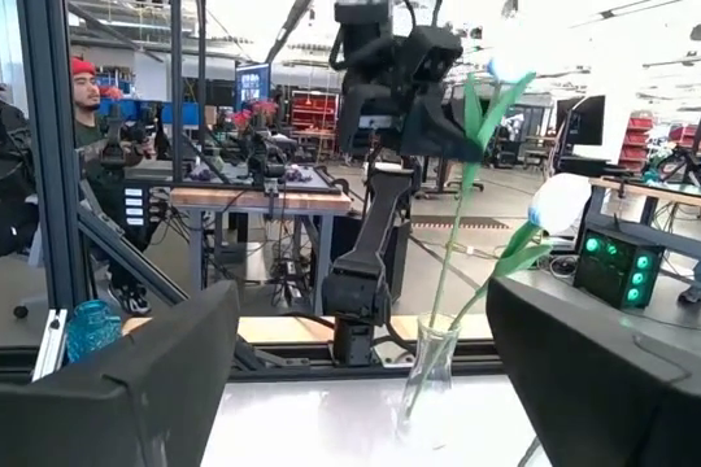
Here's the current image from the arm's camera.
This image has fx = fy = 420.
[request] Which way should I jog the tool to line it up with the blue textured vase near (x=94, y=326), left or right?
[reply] left
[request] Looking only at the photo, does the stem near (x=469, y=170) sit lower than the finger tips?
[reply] no
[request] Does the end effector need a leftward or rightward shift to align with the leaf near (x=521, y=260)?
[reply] right
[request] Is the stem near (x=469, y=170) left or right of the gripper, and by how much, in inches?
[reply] 5 right
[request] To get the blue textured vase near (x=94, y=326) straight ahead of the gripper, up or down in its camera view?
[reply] down
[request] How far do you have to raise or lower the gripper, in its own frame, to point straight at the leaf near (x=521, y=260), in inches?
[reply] 4 down
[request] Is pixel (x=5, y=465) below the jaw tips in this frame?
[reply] yes
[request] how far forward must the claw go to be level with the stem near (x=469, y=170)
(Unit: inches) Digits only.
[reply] 12
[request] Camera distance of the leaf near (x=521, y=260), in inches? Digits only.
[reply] 14
